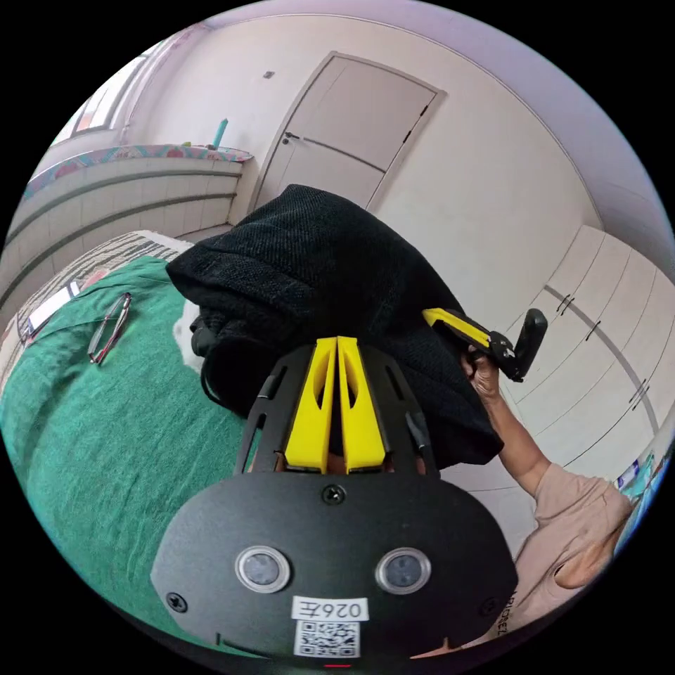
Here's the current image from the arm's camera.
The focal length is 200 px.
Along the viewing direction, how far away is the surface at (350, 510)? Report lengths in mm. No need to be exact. ~43 mm
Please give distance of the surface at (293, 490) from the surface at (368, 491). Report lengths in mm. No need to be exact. ~22 mm
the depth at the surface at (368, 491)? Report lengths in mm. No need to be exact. ~47 mm
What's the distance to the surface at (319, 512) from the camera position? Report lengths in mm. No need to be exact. ~42 mm
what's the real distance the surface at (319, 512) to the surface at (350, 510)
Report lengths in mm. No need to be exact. ~8 mm
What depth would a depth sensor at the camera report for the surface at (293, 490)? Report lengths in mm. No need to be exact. ~47 mm
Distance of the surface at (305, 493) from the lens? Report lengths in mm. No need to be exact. ~47 mm
